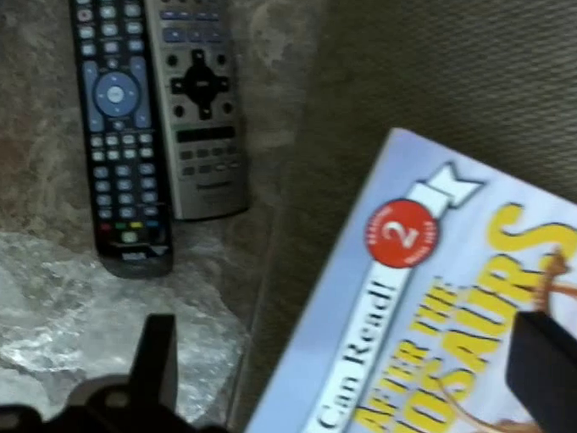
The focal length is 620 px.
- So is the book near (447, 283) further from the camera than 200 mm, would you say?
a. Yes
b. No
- a
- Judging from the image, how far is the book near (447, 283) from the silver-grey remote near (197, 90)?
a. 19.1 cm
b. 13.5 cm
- a
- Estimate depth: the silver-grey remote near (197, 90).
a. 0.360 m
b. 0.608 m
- a
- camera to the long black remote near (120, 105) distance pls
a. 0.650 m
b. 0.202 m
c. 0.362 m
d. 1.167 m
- c
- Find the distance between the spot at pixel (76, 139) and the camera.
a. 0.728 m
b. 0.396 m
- b
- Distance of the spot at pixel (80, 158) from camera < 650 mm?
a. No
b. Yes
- b
